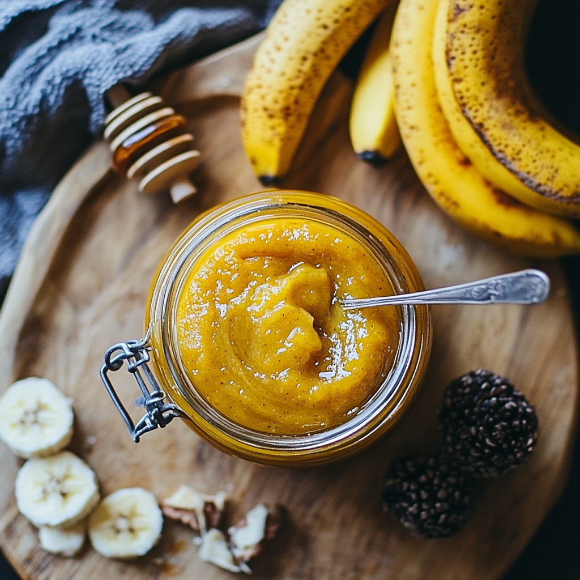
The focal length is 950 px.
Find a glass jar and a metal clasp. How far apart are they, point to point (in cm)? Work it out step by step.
Glass jar: at (182, 378), depth ≈ 33.4 cm
Metal clasp: at (140, 376), depth ≈ 33.6 cm
Offset across the image ≈ 1.5 cm
Depth offset = 33.6 − 33.4 = 0.2 cm
Total distance = √(offset across the image² + depth offset²) = √(1.5² + 0.2²) = 1.5 cm
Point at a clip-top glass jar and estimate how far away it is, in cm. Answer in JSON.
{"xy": [280, 332], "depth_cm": 33.0}
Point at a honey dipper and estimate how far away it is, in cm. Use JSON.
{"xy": [150, 143], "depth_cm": 38.9}
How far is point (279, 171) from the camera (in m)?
0.40
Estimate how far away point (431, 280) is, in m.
0.40
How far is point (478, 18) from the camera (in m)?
0.35
